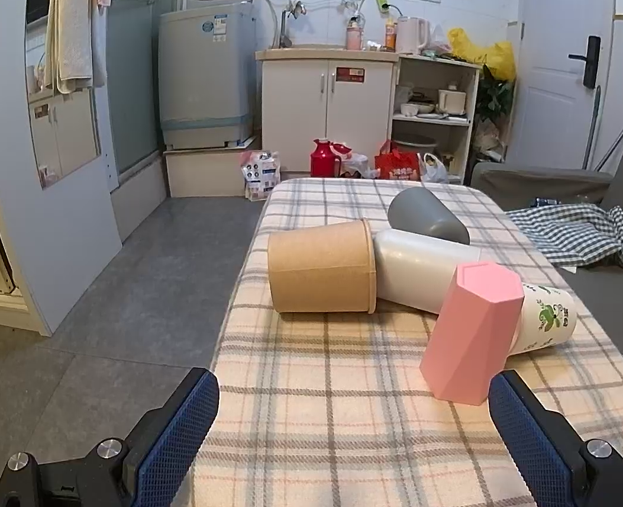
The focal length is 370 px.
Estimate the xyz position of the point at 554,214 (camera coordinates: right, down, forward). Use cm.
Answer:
(72.2, -12.9, 91.3)

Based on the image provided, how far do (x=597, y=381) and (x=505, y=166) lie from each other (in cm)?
98.8

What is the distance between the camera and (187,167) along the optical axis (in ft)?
6.32

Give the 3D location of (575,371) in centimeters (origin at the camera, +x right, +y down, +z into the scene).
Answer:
(23.5, 10.5, 25.1)

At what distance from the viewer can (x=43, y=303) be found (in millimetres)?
967

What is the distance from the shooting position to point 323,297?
0.30m

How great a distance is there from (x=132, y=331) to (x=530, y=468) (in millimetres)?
1159

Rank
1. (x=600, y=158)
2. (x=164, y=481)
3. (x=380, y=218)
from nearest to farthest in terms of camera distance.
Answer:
(x=164, y=481) < (x=380, y=218) < (x=600, y=158)

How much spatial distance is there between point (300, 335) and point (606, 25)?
170.2 centimetres

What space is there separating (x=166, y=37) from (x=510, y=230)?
1.86m

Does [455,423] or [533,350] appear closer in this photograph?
[455,423]

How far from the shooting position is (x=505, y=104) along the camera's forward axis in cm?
183.9

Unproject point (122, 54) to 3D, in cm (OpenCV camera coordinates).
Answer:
(-90.2, -92.0, 134.6)

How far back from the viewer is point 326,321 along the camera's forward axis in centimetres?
32.6

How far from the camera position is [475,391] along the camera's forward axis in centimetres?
23.2

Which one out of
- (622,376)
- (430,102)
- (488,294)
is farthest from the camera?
(430,102)

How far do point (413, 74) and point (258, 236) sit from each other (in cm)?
186.8

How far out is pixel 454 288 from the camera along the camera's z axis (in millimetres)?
222

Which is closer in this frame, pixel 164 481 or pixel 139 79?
pixel 164 481

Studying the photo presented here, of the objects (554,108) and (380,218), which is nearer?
(380,218)

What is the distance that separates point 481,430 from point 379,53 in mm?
1860

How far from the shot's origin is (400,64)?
1.86 meters

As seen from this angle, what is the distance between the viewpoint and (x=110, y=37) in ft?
3.99
